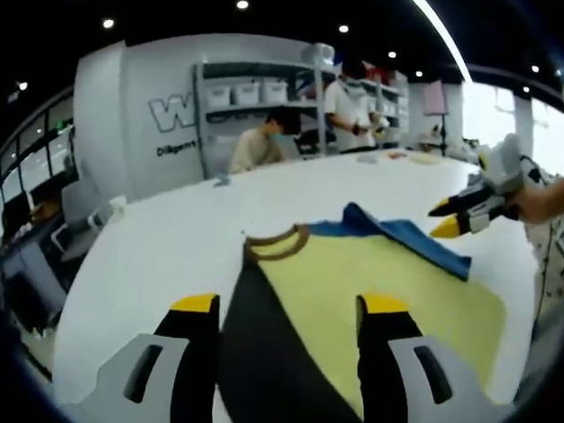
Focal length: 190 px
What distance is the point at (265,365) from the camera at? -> 14.5 cm.
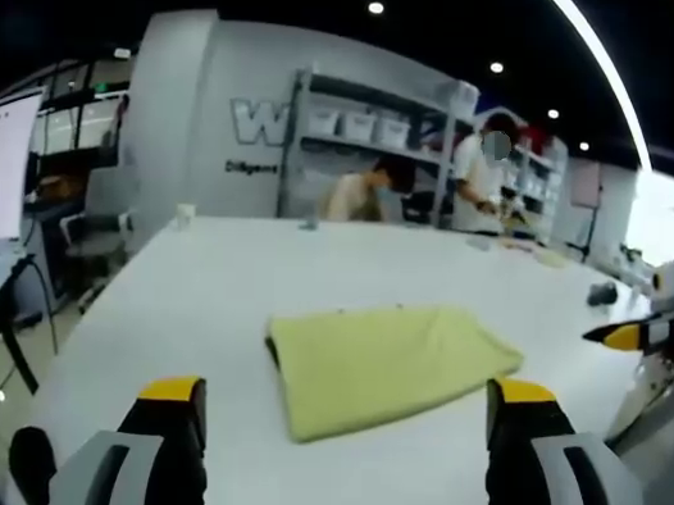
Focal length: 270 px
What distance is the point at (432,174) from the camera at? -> 312.5 cm.
